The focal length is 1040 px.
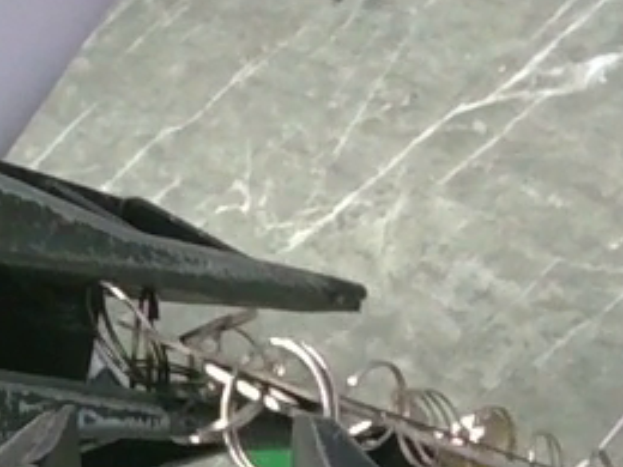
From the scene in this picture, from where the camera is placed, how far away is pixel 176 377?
0.185 meters

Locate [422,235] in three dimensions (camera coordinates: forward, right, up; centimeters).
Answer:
(47.0, 4.8, -0.2)

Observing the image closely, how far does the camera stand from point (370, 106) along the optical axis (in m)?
0.528

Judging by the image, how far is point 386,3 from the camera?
55.5 cm

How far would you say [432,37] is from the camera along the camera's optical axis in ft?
1.710

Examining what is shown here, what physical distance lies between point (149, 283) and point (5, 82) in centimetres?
61.1

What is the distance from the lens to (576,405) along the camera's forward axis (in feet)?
1.278

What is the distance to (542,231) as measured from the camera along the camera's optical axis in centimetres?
43.3

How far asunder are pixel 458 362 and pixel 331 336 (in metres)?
0.072

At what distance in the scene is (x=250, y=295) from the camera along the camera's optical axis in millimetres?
185

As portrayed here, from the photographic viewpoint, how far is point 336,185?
519 millimetres

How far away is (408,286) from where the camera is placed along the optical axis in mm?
464

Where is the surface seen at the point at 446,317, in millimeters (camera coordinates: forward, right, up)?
(444, 56, -36)

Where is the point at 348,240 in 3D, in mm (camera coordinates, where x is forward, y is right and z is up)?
(498, 16, -4)

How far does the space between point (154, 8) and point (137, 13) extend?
0.67 inches
